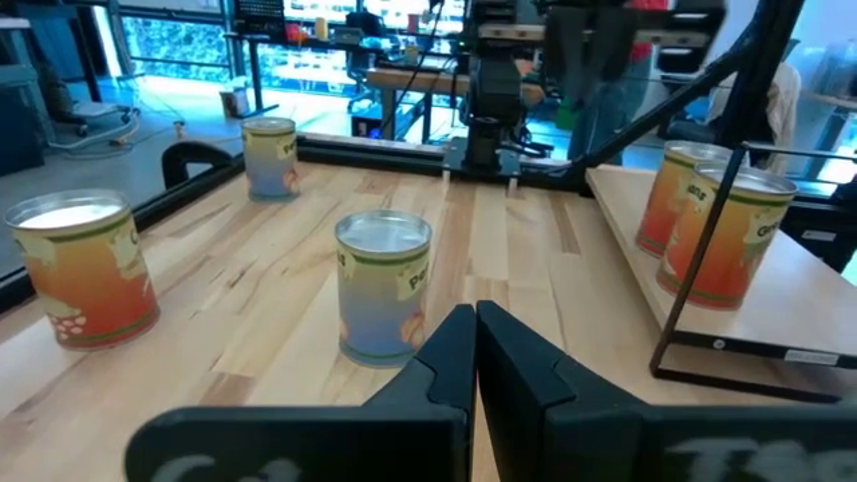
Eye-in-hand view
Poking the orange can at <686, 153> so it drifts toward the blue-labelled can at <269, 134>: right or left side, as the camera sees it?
Right.
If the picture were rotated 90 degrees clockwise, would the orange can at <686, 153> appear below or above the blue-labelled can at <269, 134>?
Below.
